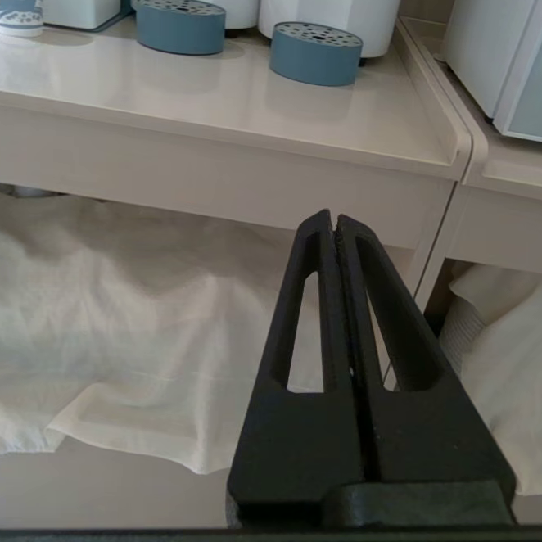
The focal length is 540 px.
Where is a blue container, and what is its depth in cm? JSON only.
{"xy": [314, 56], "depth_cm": 65.6}
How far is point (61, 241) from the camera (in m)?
0.79
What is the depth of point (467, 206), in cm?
54.5
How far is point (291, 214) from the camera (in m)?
0.56
